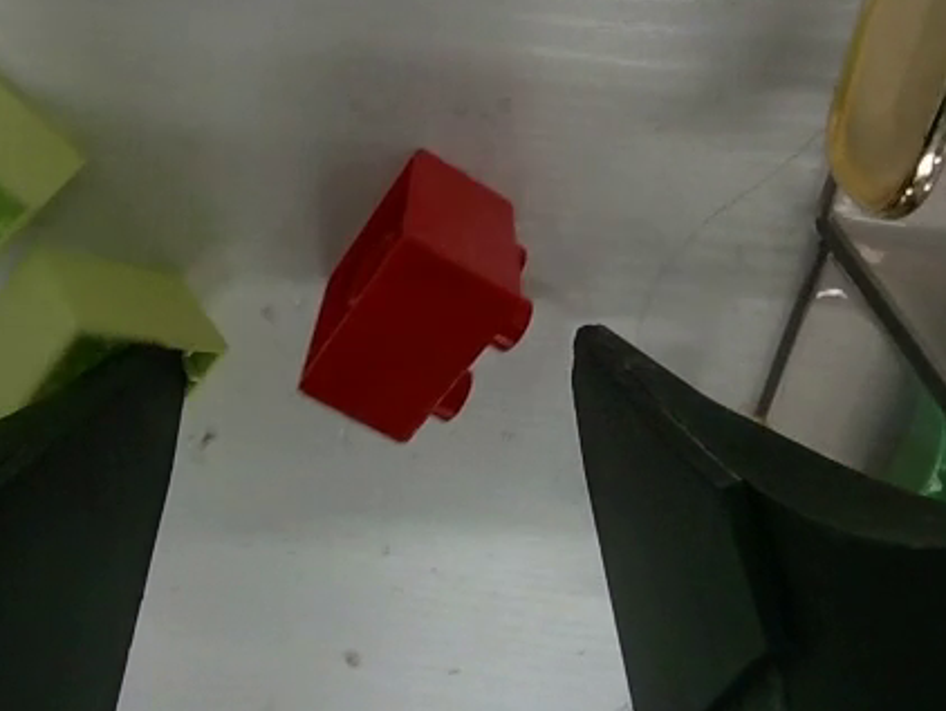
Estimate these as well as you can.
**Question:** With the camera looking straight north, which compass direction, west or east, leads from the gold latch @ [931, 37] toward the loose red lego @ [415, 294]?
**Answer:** west

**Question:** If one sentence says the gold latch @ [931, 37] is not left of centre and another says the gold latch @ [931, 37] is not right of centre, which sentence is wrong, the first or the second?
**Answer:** the second

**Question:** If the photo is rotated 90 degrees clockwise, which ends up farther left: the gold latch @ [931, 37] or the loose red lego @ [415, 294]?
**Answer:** the loose red lego

